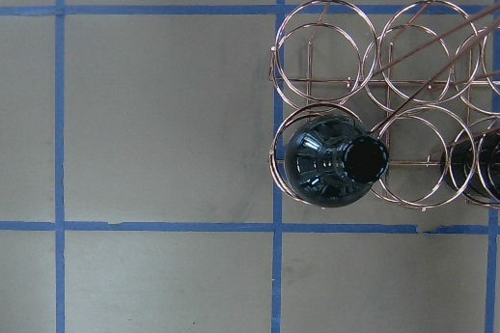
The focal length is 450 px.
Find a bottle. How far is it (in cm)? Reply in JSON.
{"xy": [335, 162], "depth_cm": 25.5}
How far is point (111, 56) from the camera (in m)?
0.492
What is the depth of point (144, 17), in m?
0.489
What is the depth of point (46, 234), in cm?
50.3
